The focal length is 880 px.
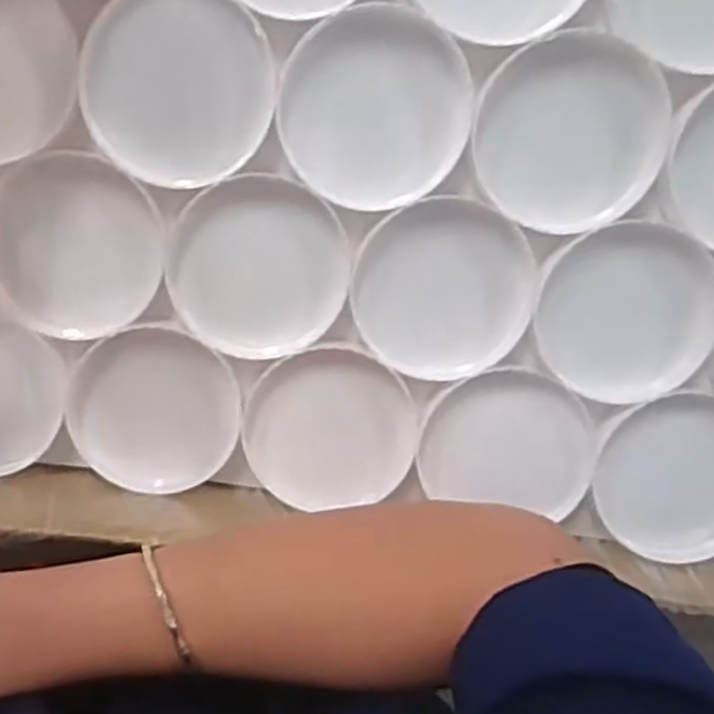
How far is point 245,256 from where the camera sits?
386 millimetres

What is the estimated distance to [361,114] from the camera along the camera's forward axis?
1.219ft

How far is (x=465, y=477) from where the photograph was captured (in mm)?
406

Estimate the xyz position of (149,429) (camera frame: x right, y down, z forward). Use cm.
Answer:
(-9.5, 3.3, 39.5)

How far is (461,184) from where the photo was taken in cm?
38.8

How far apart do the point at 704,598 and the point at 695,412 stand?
81 mm

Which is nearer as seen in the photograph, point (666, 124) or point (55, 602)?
point (55, 602)

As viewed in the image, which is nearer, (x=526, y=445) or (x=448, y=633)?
(x=448, y=633)

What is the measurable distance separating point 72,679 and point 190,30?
0.858 ft

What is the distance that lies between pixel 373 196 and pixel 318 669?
194 mm

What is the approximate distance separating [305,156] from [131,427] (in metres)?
0.143

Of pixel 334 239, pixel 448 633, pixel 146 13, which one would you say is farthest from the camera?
pixel 334 239

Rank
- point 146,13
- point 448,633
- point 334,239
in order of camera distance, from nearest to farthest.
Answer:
1. point 448,633
2. point 146,13
3. point 334,239

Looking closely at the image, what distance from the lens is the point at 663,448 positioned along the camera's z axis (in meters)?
0.404

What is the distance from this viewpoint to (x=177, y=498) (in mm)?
395

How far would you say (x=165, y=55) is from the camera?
0.357 metres

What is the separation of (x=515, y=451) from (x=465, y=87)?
15.7cm

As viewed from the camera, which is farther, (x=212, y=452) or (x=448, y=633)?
(x=212, y=452)

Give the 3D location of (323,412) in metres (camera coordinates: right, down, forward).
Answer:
(-0.016, 0.026, 0.399)

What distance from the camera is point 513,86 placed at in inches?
14.57

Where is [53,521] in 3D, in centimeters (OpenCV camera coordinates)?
(-13.0, 7.1, 36.2)

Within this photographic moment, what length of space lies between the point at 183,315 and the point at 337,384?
75 mm

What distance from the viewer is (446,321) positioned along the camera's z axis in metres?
0.396
